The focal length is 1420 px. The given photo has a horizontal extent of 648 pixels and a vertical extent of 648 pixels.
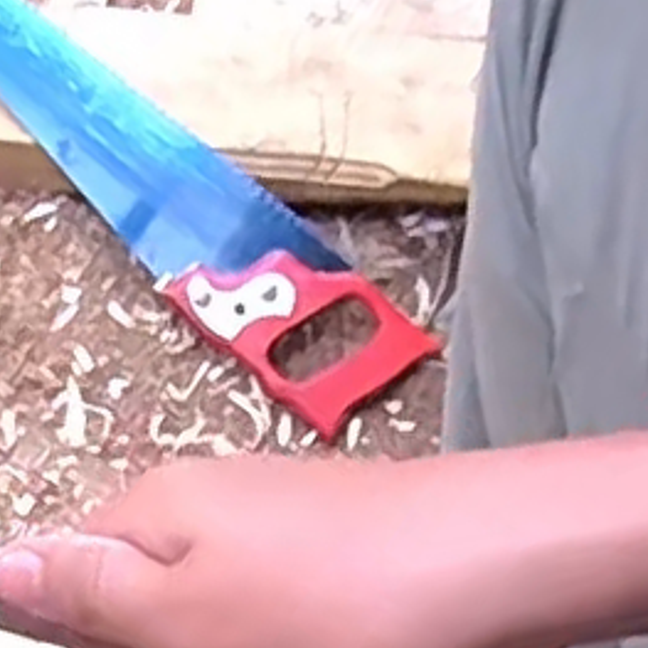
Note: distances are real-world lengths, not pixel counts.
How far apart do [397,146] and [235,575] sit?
1.956 ft

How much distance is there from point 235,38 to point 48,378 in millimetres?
257

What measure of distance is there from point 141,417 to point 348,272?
15.1 cm

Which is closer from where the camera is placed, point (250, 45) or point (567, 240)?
point (567, 240)

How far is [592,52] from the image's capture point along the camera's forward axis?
0.445 m

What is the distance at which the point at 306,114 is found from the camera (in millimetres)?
875

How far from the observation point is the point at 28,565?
0.335m

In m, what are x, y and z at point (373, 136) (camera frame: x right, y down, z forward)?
(0.029, -0.113, 0.876)

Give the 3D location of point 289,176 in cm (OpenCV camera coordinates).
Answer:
(-2.1, -8.9, 86.3)

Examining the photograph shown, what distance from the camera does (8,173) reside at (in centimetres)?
87.9

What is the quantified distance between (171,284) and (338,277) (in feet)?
0.329

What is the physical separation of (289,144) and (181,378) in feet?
0.512

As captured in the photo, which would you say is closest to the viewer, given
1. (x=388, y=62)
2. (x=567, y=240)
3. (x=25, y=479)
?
(x=567, y=240)

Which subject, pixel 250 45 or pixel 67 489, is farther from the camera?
pixel 250 45

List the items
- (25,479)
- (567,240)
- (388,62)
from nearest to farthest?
(567,240)
(25,479)
(388,62)

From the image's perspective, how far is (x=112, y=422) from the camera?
830mm

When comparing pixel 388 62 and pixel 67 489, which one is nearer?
pixel 67 489

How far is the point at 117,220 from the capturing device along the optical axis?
33.77 inches

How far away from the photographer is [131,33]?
90.3cm

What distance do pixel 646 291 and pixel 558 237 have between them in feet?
0.127

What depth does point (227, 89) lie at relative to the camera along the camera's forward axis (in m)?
0.885

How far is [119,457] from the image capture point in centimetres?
82.0

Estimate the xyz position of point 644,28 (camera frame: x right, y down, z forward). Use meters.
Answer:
(0.092, -0.085, 0.428)
